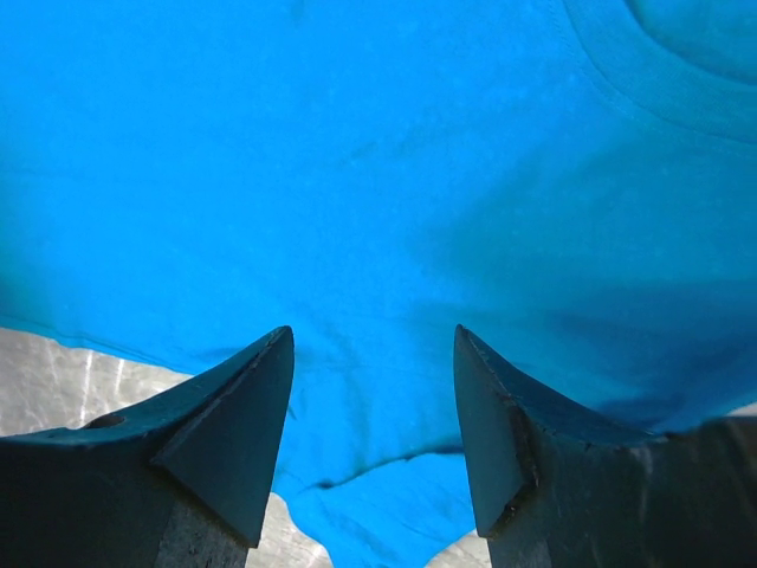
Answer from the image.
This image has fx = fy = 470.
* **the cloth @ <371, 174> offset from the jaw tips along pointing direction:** 78 millimetres.
